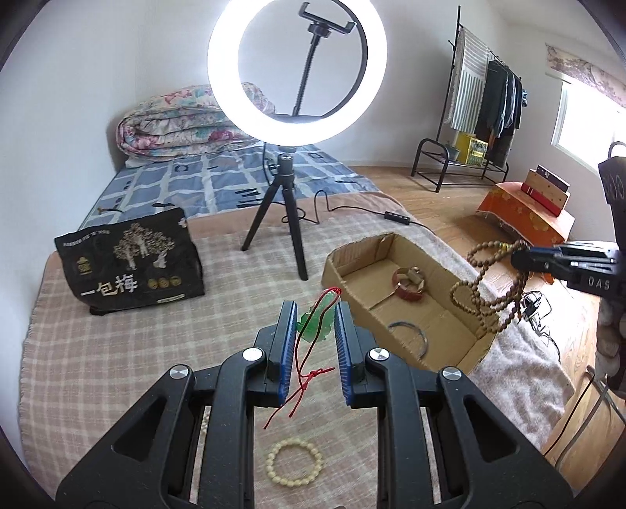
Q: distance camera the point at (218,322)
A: approx. 0.317 m
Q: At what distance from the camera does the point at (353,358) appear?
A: approx. 0.077 m
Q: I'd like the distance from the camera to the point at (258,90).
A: approx. 0.900 m
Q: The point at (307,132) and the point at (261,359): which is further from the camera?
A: the point at (307,132)
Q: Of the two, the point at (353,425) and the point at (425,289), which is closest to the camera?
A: the point at (353,425)
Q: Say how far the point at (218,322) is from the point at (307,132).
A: approx. 0.298 m
